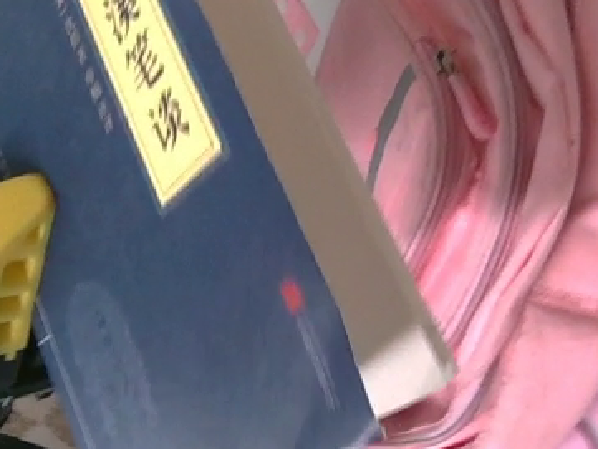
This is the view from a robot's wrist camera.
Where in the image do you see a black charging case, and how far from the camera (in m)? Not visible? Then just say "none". none
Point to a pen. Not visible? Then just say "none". none
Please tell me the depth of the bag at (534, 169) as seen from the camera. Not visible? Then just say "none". Close to 0.251 meters.
